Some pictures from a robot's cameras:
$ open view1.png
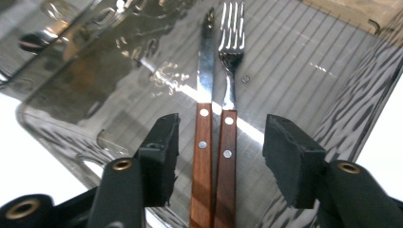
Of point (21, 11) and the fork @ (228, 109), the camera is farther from point (21, 11).
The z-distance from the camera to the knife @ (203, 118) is 17.2 centimeters.
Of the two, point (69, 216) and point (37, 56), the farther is point (37, 56).
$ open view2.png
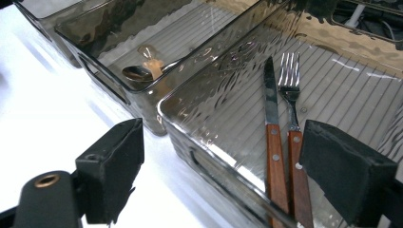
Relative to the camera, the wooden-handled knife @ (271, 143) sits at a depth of 19.9 centimeters.
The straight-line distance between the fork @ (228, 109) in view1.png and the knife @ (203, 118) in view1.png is 2.5 centimeters.
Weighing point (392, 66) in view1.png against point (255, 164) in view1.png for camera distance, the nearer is point (392, 66) in view1.png.
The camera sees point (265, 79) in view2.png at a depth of 25.0 centimeters.
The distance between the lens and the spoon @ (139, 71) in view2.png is 25.8 centimeters.
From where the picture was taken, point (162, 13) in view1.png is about 16.5 centimeters away.
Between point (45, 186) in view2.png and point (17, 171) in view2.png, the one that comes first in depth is point (45, 186) in view2.png.
